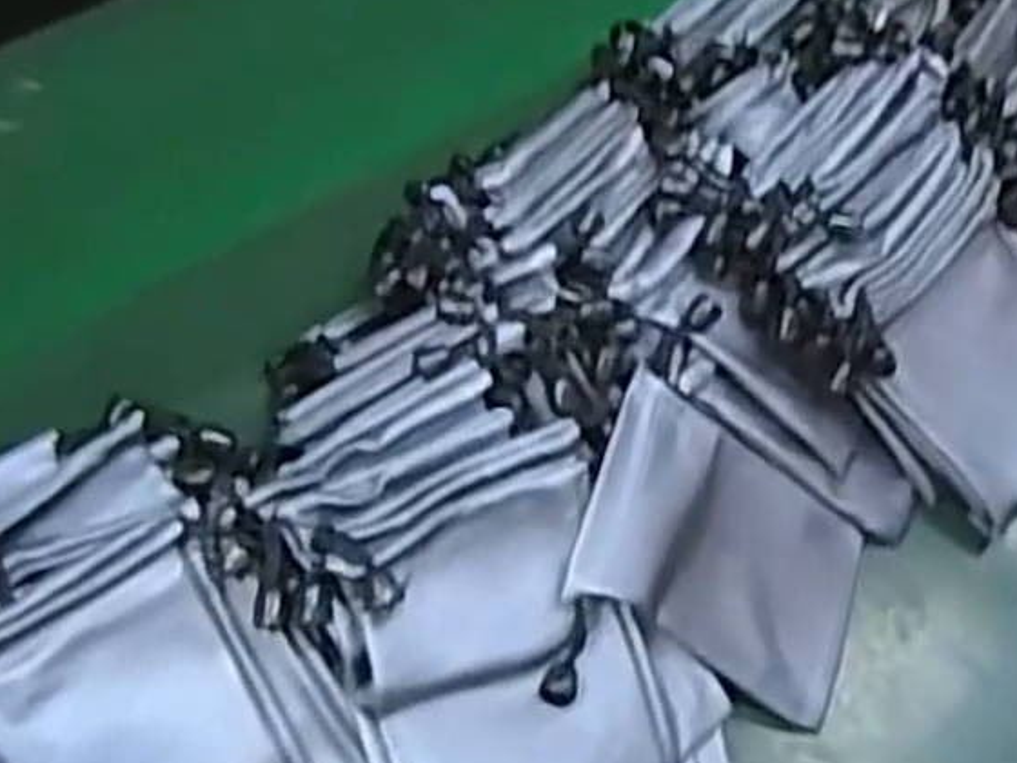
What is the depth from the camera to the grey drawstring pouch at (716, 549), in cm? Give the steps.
Edges: (594, 480), (847, 634)
True span across the view: about 9.5 cm
Span in the image = sqrt((847 - 594)^2 + (634 - 480)^2) = 296 px
Focal length: about 1330 px
Distance = focal length * true span / span in the image = 1330 * 9.5 / 296 = 42.7 cm
